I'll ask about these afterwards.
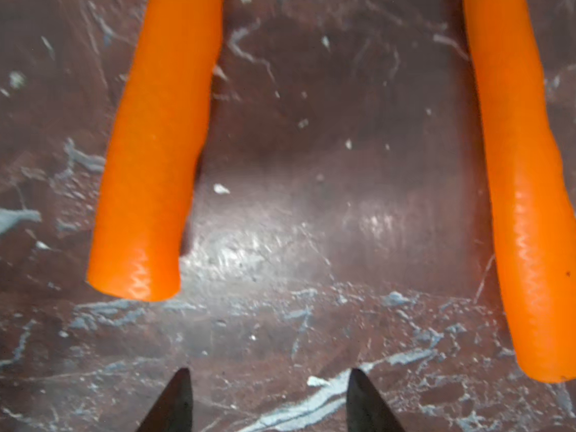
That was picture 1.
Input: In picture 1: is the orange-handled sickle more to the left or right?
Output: left
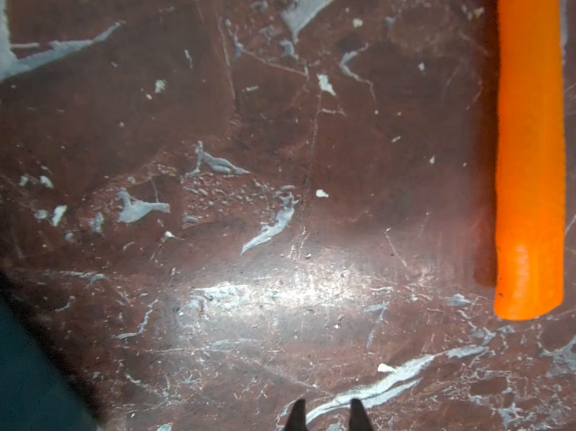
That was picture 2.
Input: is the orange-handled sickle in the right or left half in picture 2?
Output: right
